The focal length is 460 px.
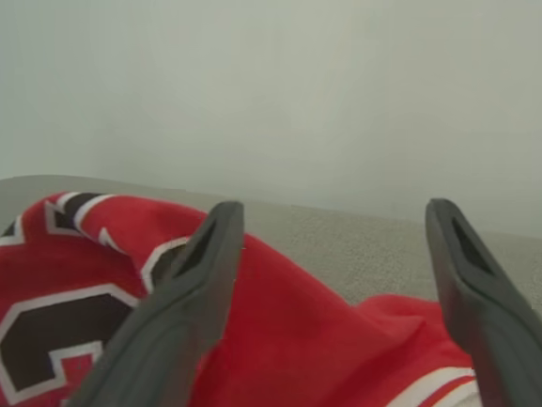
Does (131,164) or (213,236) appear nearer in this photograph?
(213,236)

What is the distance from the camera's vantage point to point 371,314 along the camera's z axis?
0.173 m

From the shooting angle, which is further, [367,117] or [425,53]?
[367,117]

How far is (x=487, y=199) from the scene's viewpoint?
0.455 meters

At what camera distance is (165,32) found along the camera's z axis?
1.888 feet

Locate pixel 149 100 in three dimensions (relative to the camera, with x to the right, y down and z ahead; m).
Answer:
(-0.158, -0.138, 0.635)

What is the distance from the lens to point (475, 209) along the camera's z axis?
0.467m

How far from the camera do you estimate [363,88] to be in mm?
472

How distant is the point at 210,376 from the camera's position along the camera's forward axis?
0.137 metres

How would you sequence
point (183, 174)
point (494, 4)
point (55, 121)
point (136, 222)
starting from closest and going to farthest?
point (136, 222)
point (494, 4)
point (183, 174)
point (55, 121)

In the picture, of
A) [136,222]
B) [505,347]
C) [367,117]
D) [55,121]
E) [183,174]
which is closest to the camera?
[505,347]

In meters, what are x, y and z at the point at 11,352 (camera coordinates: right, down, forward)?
(-0.067, 0.039, 0.135)

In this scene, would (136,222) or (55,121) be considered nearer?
(136,222)

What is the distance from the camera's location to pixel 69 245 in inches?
5.36

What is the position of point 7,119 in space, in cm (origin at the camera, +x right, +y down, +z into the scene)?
(-42.3, -13.8, 81.3)

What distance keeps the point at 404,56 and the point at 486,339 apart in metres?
0.414

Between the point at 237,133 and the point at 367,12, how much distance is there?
22.5cm

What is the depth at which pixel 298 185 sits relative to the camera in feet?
1.873

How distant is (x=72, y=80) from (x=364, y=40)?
44.7cm

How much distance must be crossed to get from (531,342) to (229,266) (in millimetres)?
59

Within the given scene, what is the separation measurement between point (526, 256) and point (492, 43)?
20.9 centimetres

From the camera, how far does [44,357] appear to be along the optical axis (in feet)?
0.451

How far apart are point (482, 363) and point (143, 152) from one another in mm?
658
